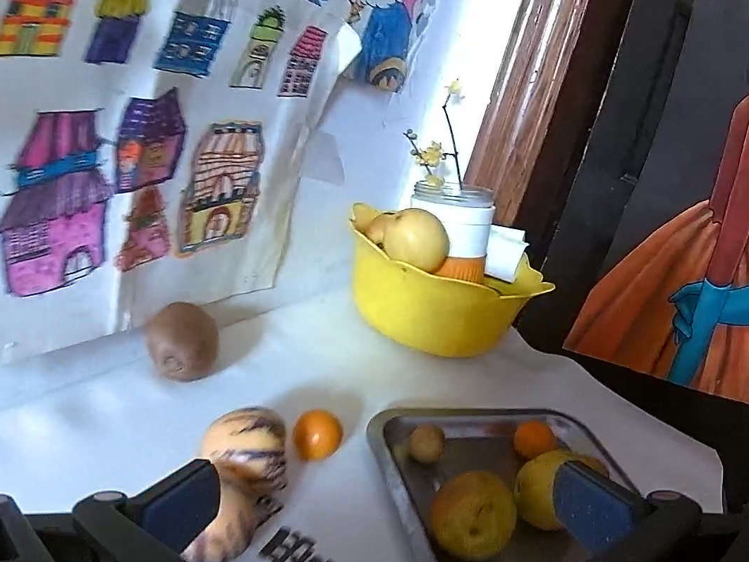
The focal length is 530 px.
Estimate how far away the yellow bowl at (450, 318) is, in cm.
50.8
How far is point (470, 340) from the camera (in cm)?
49.3
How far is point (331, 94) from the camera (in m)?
0.430
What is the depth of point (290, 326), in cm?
48.6
